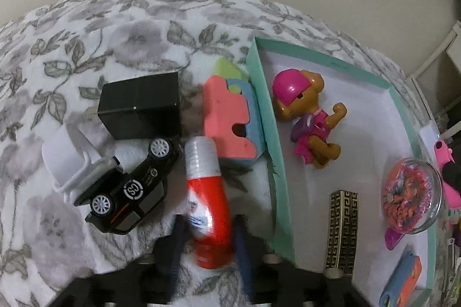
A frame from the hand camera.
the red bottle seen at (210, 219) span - 8 centimeters
